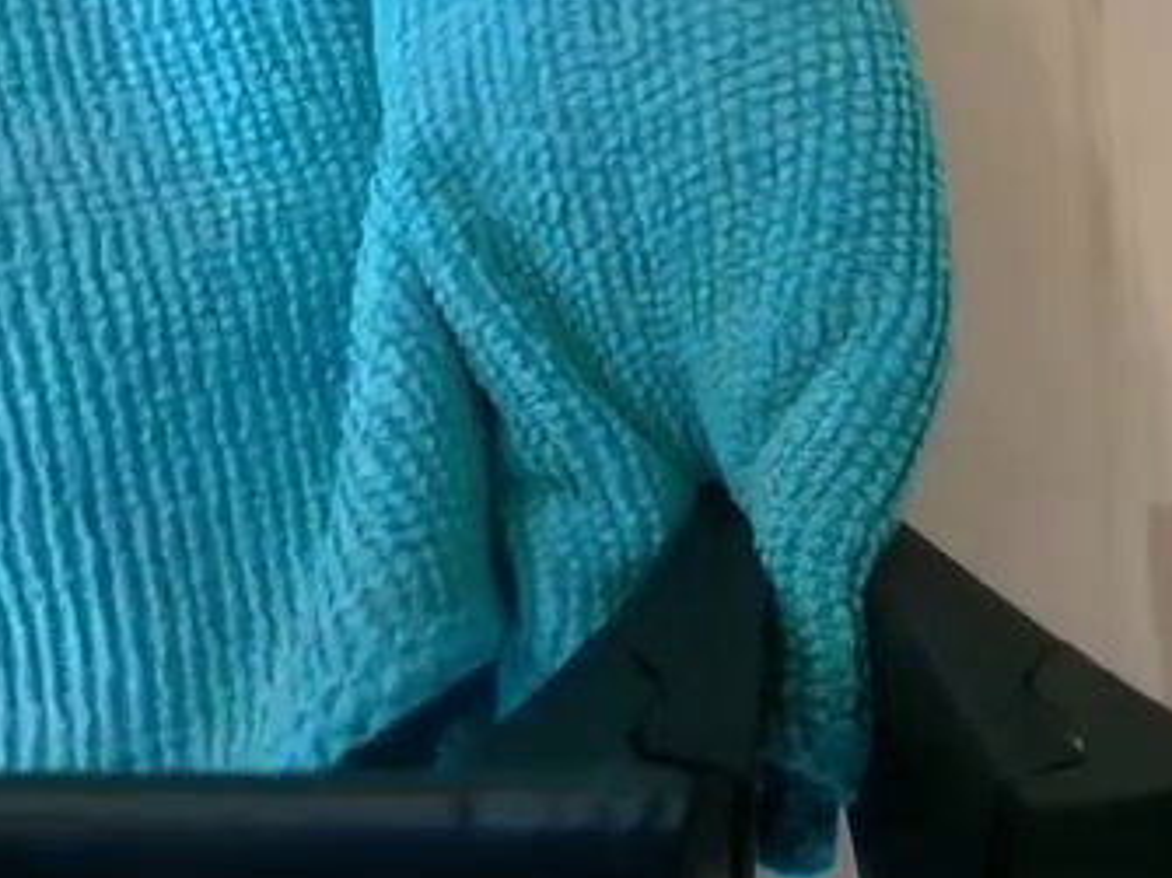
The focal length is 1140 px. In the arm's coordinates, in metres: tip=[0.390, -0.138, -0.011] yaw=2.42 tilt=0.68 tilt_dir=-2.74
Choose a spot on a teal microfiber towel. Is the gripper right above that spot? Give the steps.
Teal microfiber towel: at (267, 99)
Going straight down, the gripper lands at: (794, 557)
Gap right in the image ≈ -0.053 m
Gap up in the image ≈ 0.042 m
Image right, in the arm's axes = (cos(yaw), sin(yaw)) = (cos(2.42), sin(2.42)) = (-0.751, 0.661)
Image up, in the arm's axes = (-sin(yaw), cos(yaw)) = (-0.661, -0.751)
Move = gap right × image right + gap up × image up = -0.053 × (-0.751, 0.661) + 0.042 × (-0.661, -0.751) = (0.012, -0.067) m
New position = tip + move = (0.390, -0.138) + (0.012, -0.067) = (0.402, -0.205) m
Length of the move = √(0.012² + (-0.067)²) = 0.068 m
Lined up (within 0.02 m)? 0.068 ≥ 0.02, so no
